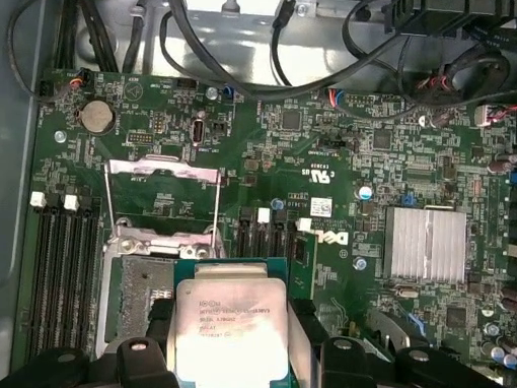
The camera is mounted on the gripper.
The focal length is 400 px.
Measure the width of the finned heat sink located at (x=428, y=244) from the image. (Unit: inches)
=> 1.8 in
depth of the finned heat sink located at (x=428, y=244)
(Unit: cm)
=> 23.9 cm
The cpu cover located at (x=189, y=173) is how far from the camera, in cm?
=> 24.8 cm
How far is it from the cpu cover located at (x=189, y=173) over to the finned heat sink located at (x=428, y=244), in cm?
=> 15.0 cm
